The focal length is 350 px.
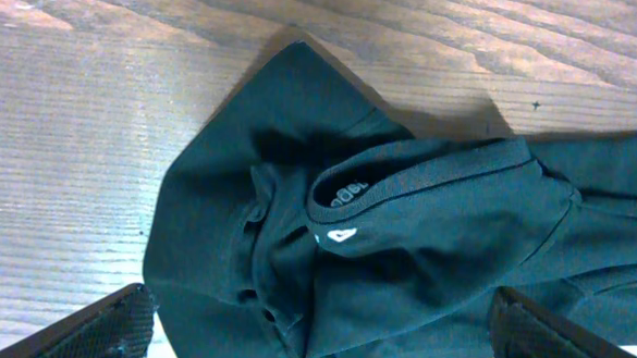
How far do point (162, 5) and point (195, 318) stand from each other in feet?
0.600

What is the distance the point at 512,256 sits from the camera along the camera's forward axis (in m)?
0.217

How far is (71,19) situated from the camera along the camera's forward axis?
19.3cm

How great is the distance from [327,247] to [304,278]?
0.026m

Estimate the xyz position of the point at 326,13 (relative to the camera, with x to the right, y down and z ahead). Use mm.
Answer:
(4, -99, 212)

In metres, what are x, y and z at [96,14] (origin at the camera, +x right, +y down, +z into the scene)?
(-0.124, -0.092, 0.194)

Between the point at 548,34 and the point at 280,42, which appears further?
the point at 548,34

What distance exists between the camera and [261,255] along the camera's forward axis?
0.204 metres

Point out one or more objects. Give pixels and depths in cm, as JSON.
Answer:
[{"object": "folded fabric", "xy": [402, 233], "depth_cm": 20.9}, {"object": "small white logo", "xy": [340, 236], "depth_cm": 20.1}]

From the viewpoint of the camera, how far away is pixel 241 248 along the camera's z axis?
0.669 feet

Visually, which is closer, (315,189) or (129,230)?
(315,189)

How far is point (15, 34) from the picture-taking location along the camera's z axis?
0.624 feet

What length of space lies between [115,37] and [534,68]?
0.261 metres

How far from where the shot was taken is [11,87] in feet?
0.635

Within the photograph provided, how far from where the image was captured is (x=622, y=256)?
237mm

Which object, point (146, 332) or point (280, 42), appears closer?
point (146, 332)

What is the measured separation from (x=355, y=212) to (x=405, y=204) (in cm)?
2.9

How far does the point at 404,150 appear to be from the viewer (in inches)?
7.92
